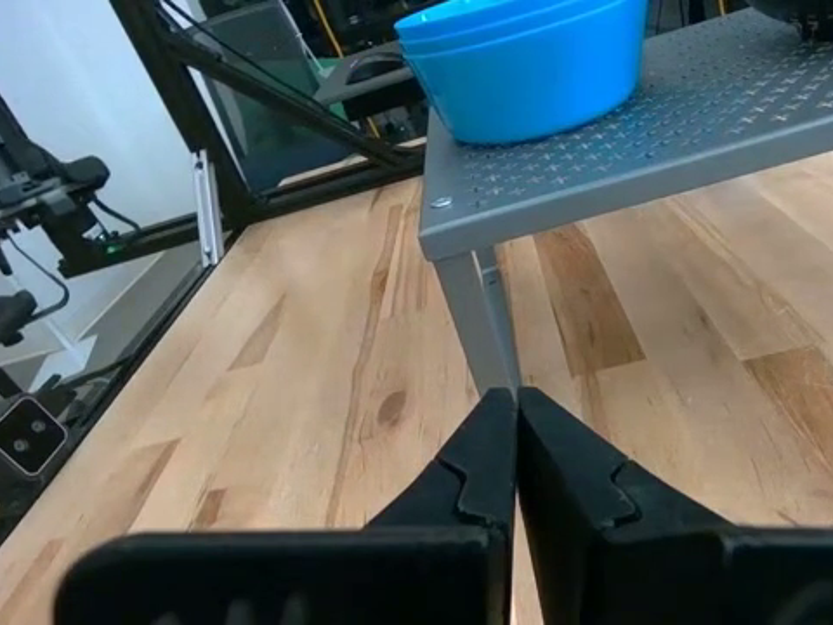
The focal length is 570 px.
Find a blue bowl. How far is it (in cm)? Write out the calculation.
Position in the image: (518, 87)
Edge pixels: (433, 104), (641, 53)
Size in the image = √((641 - 433)² + (104 - 53)²) = 214 px
Actual size ≈ 9.5 cm
Depth = focal length · actual size / size in the image = 570 · 9.5 / 214 = 25.3 cm
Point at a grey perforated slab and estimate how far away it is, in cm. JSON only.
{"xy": [754, 101], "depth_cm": 22.4}
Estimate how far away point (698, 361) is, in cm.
30.7
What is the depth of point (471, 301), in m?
0.227
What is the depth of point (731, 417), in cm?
27.0
